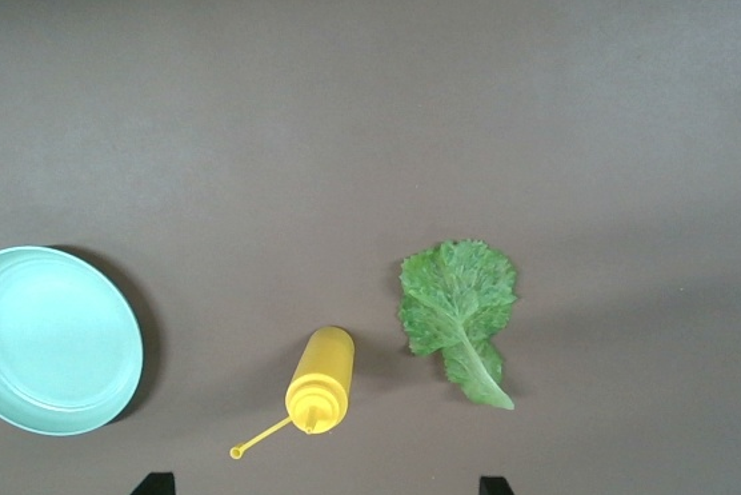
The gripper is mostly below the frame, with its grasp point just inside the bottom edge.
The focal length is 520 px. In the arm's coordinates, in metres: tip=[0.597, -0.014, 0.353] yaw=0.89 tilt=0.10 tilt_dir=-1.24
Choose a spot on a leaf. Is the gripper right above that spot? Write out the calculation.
Leaf: pixel (459, 298)
Going straight down, the gripper lands at: (369, 289)
Error right in the image ≈ 0.085 m
Error up in the image ≈ -0.005 m
Image right, in the arm's axes = (cos(yaw), sin(yaw)) = (cos(0.89), sin(0.89)) = (0.629, 0.777)
Image up, in the arm's axes = (-sin(yaw), cos(yaw)) = (-0.777, 0.629)
Move = error right × image right + error up × image up = 0.085 × (0.629, 0.777) + (-0.005) × (-0.777, 0.629) = (0.057, 0.063) m
New position = tip + move = (0.597, -0.014) + (0.057, 0.063) = (0.654, 0.049) m
Length of the move = √(0.057² + 0.063²) = 0.085 m
Lined up (within 0.02 m)? 0.085 ≥ 0.02, so no
